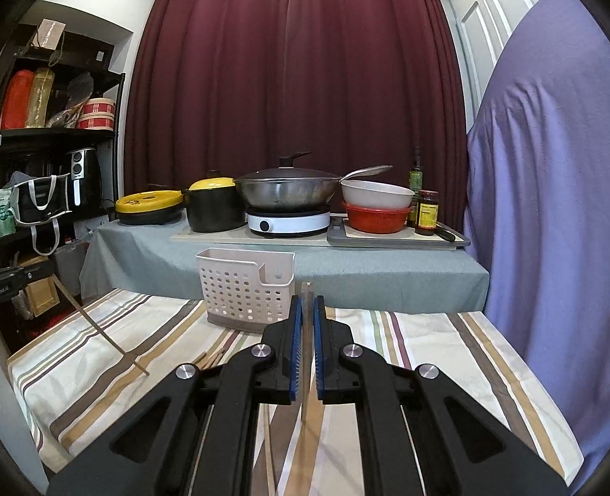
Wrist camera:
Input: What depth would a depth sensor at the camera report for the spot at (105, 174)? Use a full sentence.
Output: The depth of the spot at (105, 174) is 36.2 inches.
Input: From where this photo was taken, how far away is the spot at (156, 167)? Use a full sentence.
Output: From the lens, the spot at (156, 167) is about 43.2 inches away.
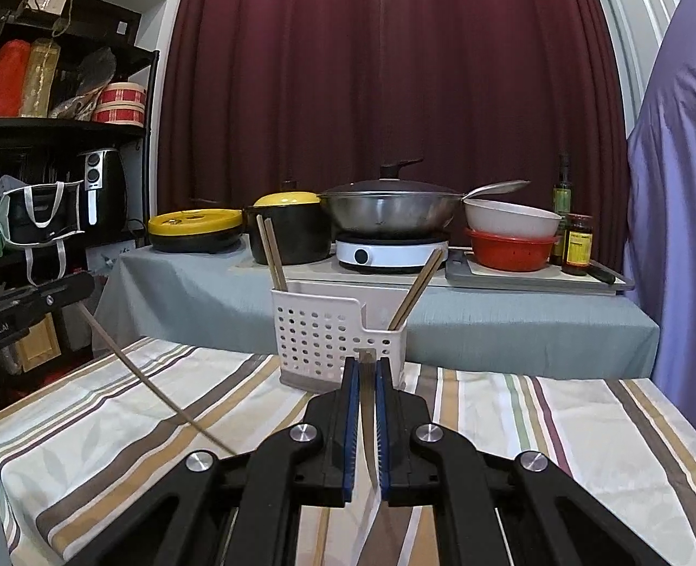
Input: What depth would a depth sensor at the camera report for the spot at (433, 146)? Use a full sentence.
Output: The depth of the spot at (433, 146) is 38.2 inches.
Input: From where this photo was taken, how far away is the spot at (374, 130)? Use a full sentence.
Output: From the lens, the spot at (374, 130) is about 40.4 inches away.
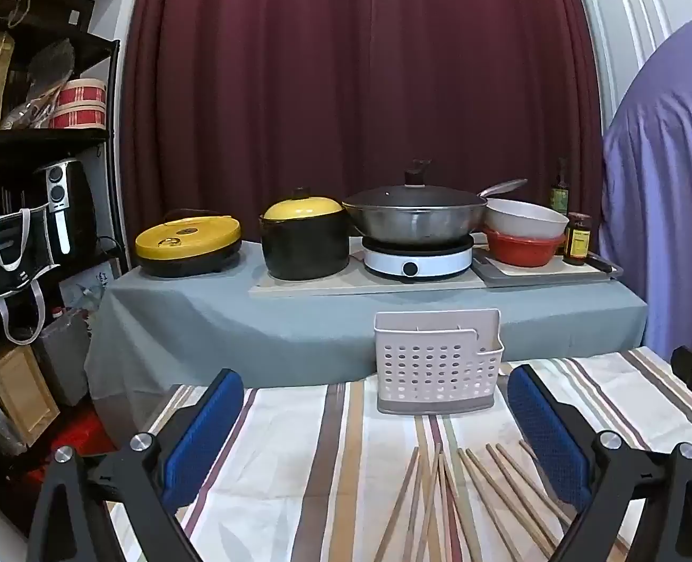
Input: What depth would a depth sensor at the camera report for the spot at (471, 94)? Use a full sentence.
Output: The depth of the spot at (471, 94) is 35.1 inches.
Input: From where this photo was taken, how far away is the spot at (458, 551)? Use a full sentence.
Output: From the lens, the spot at (458, 551) is about 9.1 inches away.
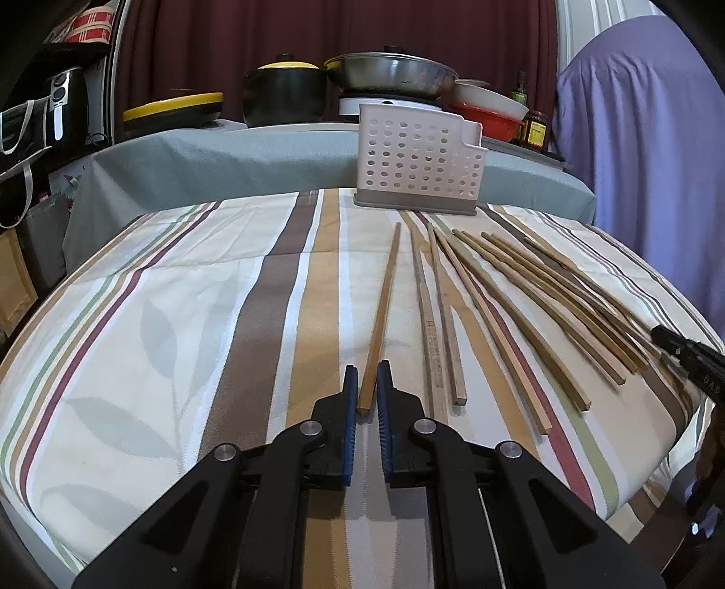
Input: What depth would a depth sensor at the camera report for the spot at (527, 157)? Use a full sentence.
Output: The depth of the spot at (527, 157) is 21.9 inches.
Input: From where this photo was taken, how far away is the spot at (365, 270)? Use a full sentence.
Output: From the lens, the spot at (365, 270) is about 8.6 inches away.
